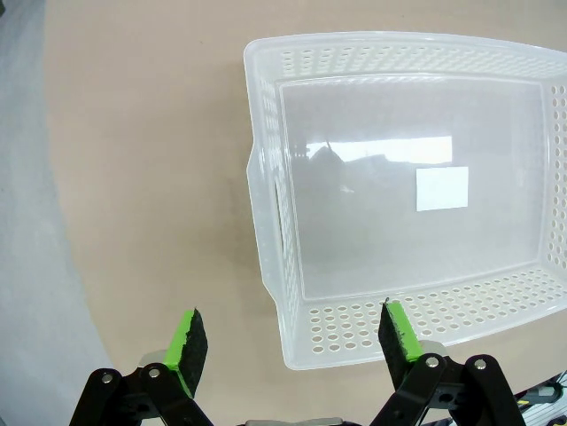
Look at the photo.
In this image, which is closer: point x=531, y=240 or point x=32, y=278?
point x=531, y=240
Give me the depth of point x=524, y=21. Use centimetres. Number only.
20.0
What depth would a depth sensor at the camera report for point x=30, y=179? Use centimetres. Number only.
26.3
What's the as-the-crow-flies distance from point x=32, y=278 to point x=531, y=240? Use centimetres. Number only.
60.2
If I'm looking through this camera, how far away is point x=500, y=261? Use centimetres. Number only.
26.1
